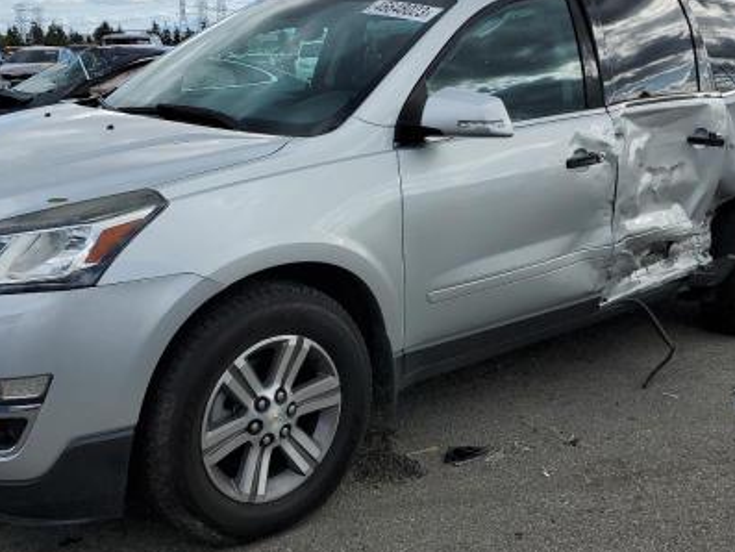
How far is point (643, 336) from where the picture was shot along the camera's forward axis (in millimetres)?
5140

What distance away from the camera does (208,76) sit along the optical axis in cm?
392

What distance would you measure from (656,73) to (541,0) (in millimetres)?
718

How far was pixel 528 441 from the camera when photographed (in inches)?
151

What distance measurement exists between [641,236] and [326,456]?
1777mm

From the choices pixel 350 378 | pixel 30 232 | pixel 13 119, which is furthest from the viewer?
pixel 13 119

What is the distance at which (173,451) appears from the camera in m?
2.76

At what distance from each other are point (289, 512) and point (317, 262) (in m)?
0.77

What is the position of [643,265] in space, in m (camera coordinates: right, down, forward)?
(1.17, -0.04, 4.26)

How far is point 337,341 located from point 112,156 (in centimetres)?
90

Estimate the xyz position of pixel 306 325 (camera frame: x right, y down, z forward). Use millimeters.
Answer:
(-183, 147, 2988)

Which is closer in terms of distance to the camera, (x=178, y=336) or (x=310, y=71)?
(x=178, y=336)

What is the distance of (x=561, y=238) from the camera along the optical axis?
3815 mm

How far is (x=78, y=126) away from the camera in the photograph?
3549 mm

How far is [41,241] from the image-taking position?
8.61 feet

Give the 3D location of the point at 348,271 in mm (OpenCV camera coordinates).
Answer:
(-58, -15, 3125)

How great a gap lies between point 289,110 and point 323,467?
1.20 metres

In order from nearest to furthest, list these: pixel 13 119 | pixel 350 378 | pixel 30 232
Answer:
pixel 30 232, pixel 350 378, pixel 13 119

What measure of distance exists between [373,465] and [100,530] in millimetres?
989

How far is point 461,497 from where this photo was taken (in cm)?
338

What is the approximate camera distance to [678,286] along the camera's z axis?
4535 millimetres

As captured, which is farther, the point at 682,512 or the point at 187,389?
the point at 682,512
